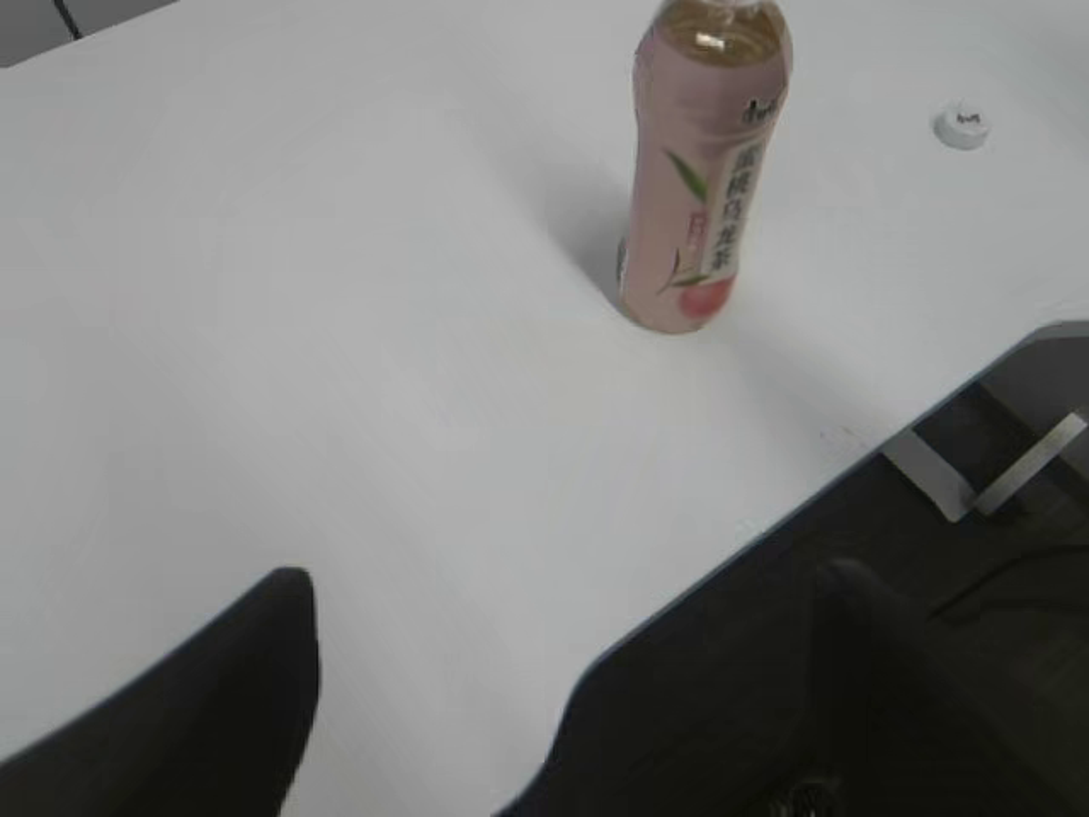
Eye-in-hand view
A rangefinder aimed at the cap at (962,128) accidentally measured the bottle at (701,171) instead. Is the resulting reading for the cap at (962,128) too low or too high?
too low

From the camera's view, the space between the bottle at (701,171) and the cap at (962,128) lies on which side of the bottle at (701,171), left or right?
right

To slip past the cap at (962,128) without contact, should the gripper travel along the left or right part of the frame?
left

